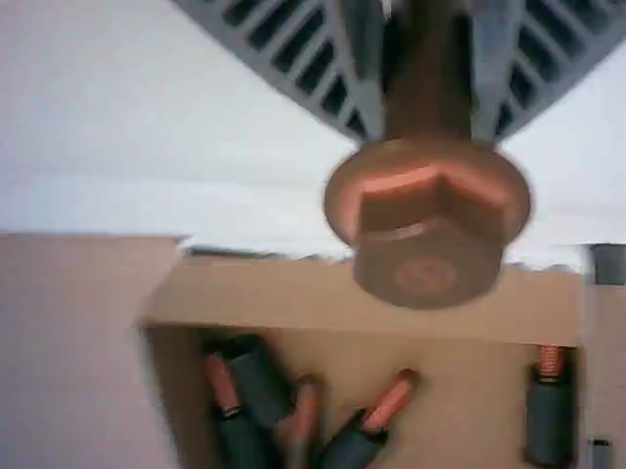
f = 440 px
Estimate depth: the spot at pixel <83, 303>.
30.4 cm.
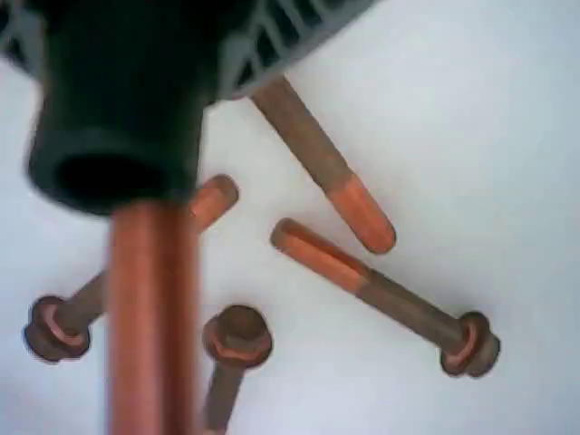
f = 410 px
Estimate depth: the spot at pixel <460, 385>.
19.3 cm.
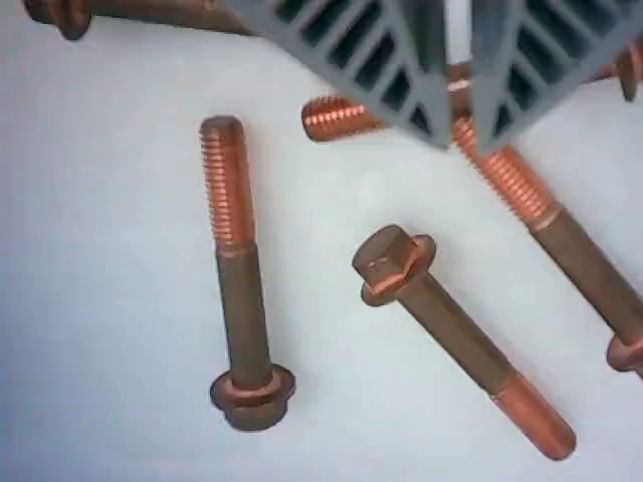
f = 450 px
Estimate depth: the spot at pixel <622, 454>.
19.2 cm.
